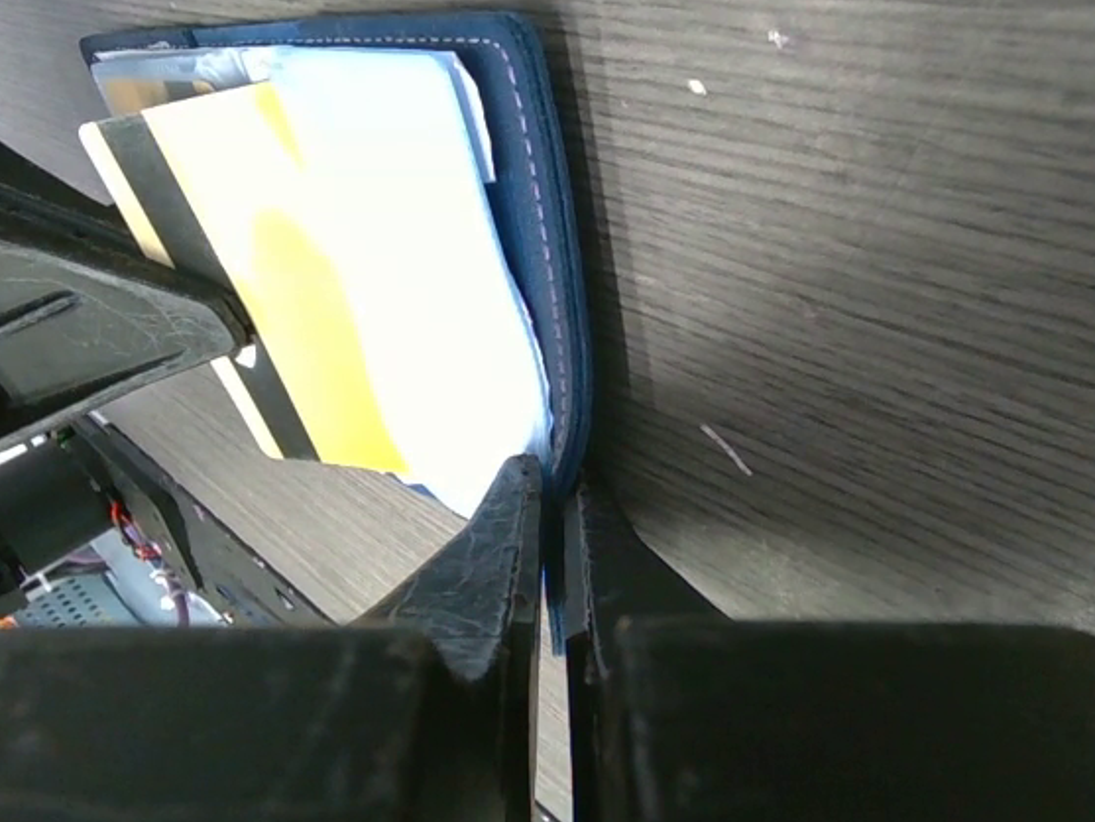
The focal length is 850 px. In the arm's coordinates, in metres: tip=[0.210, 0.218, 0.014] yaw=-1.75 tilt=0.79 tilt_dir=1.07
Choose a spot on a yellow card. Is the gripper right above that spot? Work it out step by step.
Yellow card: at (295, 286)
Where the gripper would land: (575, 467)
Error right in the image ≈ -0.062 m
Error up in the image ≈ 0.017 m
Image right, in the arm's axes = (cos(yaw), sin(yaw)) = (cos(-1.75), sin(-1.75)) = (-0.178, -0.984)
Image up, in the arm's axes = (-sin(yaw), cos(yaw)) = (0.984, -0.178)
Move = error right × image right + error up × image up = -0.062 × (-0.178, -0.984) + 0.017 × (0.984, -0.178) = (0.028, 0.058) m
New position = tip + move = (0.210, 0.218) + (0.028, 0.058) = (0.238, 0.276) m
Distance to move = √(0.028² + 0.058²) = 0.064 m
Lined up (within 0.02 m)? 0.064 ≥ 0.02, so no
